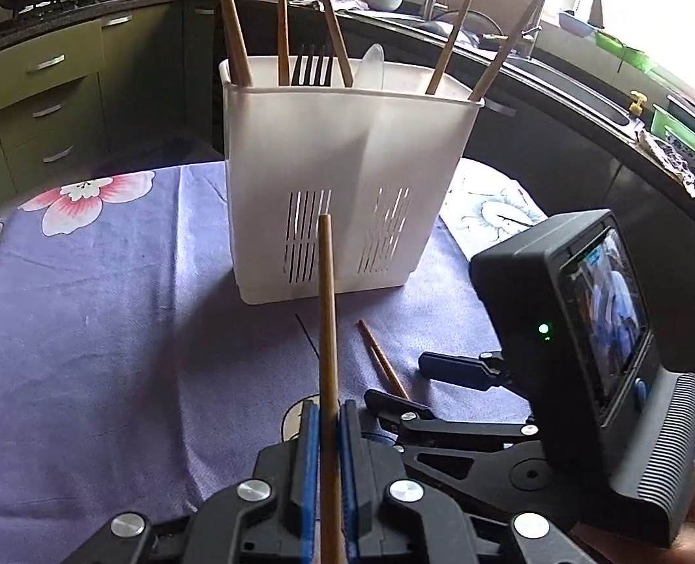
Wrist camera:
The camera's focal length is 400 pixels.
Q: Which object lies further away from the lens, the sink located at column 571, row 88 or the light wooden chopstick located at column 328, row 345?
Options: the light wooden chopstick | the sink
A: the sink
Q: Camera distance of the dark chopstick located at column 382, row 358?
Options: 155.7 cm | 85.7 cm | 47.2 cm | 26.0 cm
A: 26.0 cm
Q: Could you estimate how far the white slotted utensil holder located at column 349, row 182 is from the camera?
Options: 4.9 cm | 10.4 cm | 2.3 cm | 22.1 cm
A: 22.1 cm
